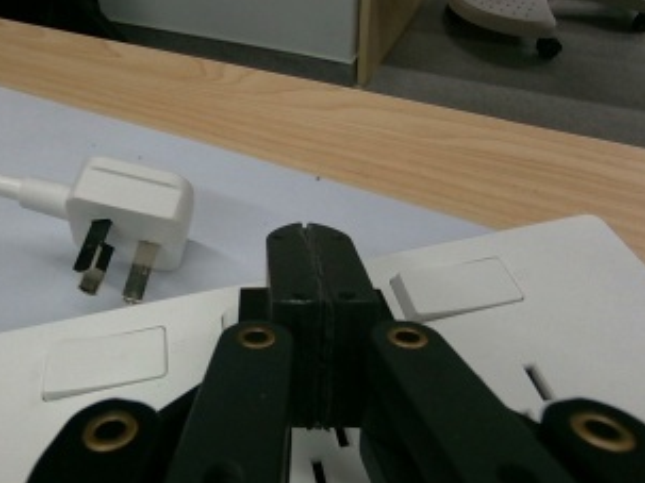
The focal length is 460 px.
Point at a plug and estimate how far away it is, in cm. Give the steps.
Position in the image: (128, 203)
Opposite edges: (66, 217), (184, 246)
Size in the image = √((184 - 66)² + (246 - 217)²) = 122 px
Actual size ≈ 3.6 cm
Depth = focal length · actual size / size in the image = 460 · 3.6 / 122 = 13.6 cm
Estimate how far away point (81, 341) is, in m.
0.115
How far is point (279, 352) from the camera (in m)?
0.066
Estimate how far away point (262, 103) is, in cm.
26.2
